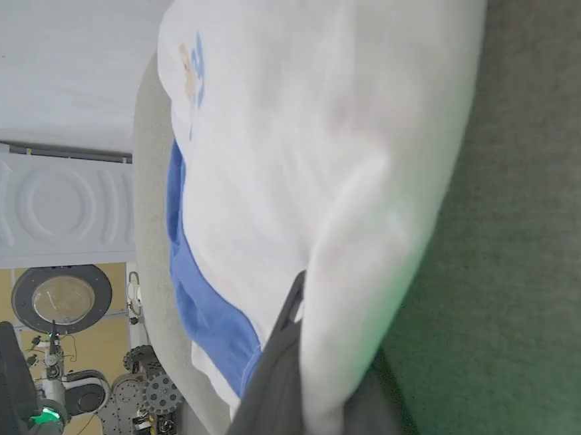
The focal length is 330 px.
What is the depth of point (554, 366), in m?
0.085
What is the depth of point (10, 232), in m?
1.060
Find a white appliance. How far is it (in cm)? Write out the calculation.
Position in the image: (34, 205)
Opposite edges: (33, 154), (33, 266)
Size in the image = 266 - 154 = 112 px
Actual size ≈ 38.0 cm
Distance from the camera = focal length * actual size / size in the image = 330 * 38.0 / 112 = 112.0 cm
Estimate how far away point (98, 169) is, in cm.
118.0
